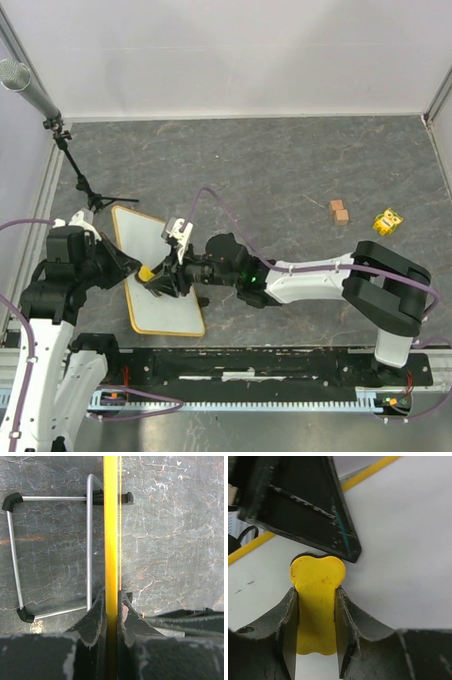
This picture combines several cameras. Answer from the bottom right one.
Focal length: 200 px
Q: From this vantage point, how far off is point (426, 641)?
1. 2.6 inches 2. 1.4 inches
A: 2. 1.4 inches
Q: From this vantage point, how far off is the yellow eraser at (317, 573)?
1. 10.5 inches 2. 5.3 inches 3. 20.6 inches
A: 2. 5.3 inches
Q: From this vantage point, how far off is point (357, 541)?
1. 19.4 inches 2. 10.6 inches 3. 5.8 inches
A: 3. 5.8 inches
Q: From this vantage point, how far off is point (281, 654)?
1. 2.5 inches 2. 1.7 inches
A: 1. 2.5 inches
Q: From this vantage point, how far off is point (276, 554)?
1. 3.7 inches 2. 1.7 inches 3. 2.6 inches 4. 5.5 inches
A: 4. 5.5 inches
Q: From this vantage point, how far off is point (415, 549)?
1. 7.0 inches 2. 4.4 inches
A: 1. 7.0 inches
